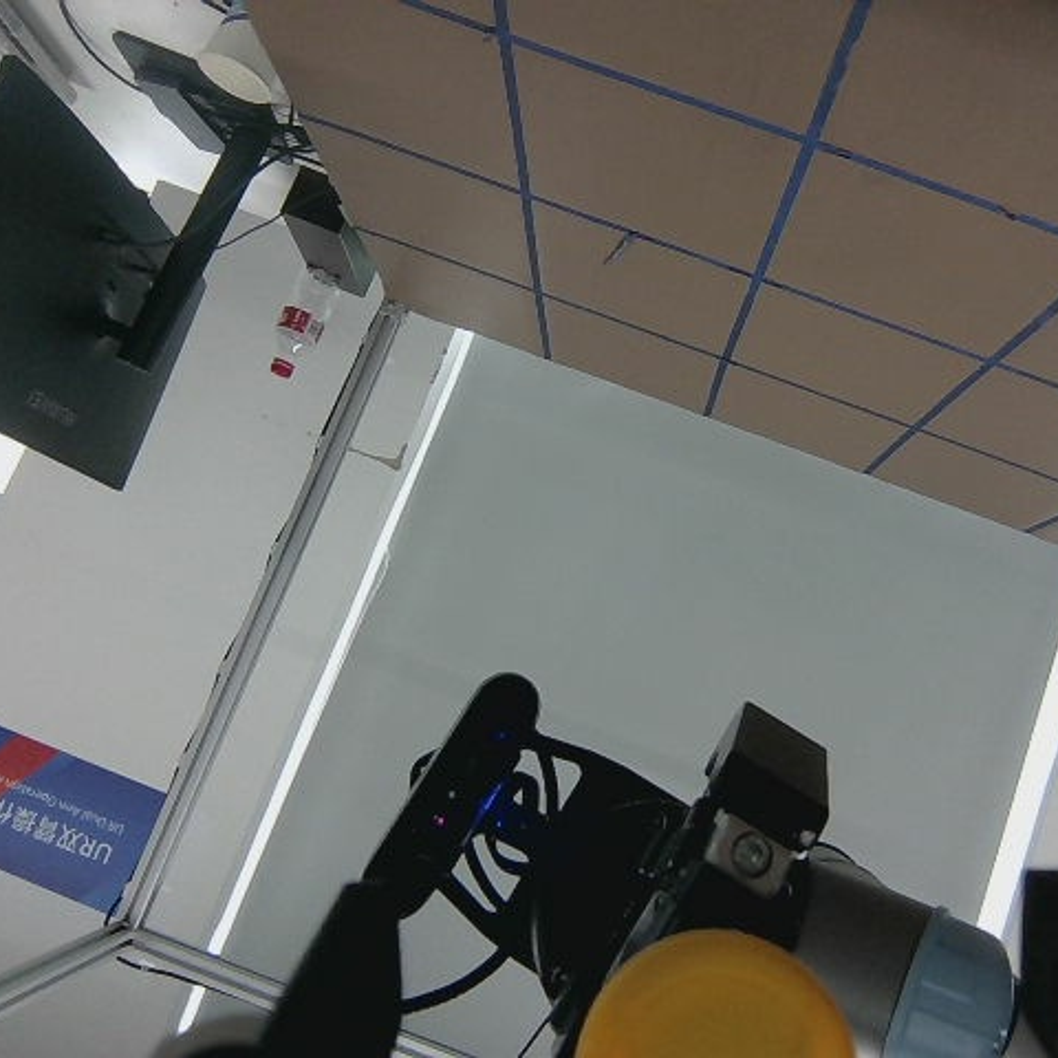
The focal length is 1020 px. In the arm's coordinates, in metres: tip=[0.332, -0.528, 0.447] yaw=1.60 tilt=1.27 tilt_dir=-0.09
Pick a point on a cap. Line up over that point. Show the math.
Cap: at (715, 997)
Where the gripper would land: above the picture
Gap right in the picture: about 0.005 m
Gap up in the picture: about 0.007 m, ignoring height (the point only appears below the landing spot because of the viewpoint)
Picture right, in the arm's axes = (cos(yaw), sin(yaw)) = (cos(1.60), sin(1.60)) = (-0.029, 1.000)
Picture up, in the arm's axes = (-sin(yaw), cos(yaw)) = (-1.000, -0.029)
Move = gap right * picture right + gap up * picture up = 0.005 * (-0.029, 1.000) + 0.007 * (-1.000, -0.029) = (-0.007, 0.005) m
Goal = tip + move = (0.332, -0.528) + (-0.007, 0.005) = (0.325, -0.523) m
Length of the move = sqrt((-0.007)^2 + 0.005^2) = 0.009 m
Lined up already (within 0.02 m)? 0.009 < 0.02, so yes
